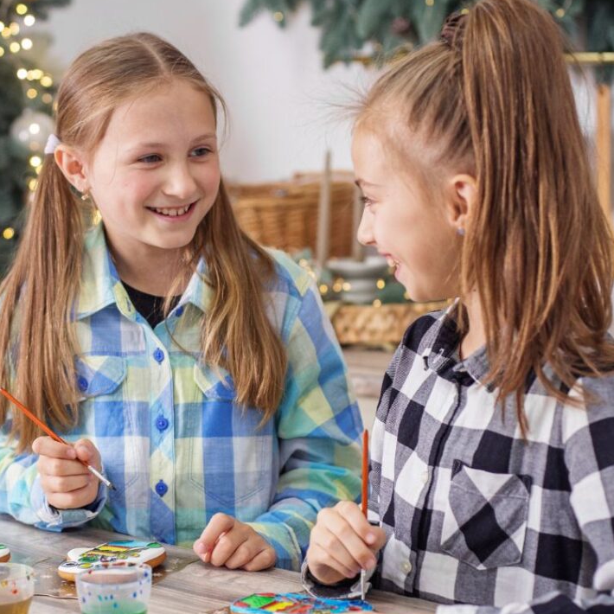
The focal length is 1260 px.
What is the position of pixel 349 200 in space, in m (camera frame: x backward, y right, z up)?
(-2.98, 0.10, 0.25)

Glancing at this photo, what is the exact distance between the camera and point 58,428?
171 cm

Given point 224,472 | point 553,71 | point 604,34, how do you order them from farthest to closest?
point 604,34, point 224,472, point 553,71

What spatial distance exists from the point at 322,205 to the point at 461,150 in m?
1.45

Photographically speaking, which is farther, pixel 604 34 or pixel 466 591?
pixel 604 34

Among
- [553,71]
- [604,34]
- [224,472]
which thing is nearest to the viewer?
[553,71]

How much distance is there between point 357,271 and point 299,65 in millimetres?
862

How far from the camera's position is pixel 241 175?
11.8ft

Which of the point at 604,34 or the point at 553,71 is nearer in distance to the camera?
the point at 553,71

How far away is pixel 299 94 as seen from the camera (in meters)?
3.41

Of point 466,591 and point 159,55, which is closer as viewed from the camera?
point 466,591

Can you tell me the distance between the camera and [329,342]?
5.83ft

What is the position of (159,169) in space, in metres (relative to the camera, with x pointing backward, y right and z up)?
(-1.65, -0.19, 0.18)

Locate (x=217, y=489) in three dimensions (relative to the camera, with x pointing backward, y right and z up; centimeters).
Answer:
(-170, -12, -25)

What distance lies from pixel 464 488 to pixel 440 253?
0.24 metres

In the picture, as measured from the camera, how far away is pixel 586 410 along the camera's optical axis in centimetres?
117

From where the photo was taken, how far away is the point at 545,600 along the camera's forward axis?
1.11 meters

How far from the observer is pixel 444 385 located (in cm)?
136

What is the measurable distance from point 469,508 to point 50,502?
1.76ft

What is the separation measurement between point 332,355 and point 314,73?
1.73 m

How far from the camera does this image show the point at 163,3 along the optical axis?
12.2ft

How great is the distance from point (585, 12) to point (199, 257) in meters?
1.49

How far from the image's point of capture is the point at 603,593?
113 cm
